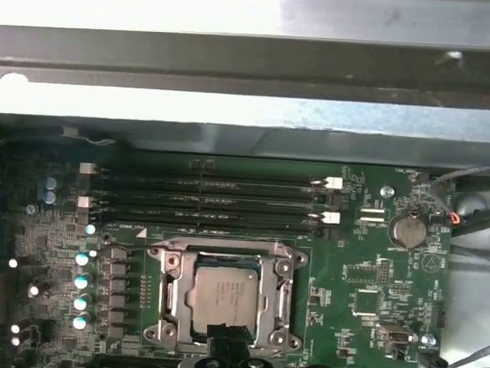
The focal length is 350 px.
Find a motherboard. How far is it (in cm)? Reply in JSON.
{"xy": [141, 249], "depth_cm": 23.0}
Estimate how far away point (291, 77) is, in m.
0.076
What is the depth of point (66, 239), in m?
0.231
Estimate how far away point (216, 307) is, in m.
0.222
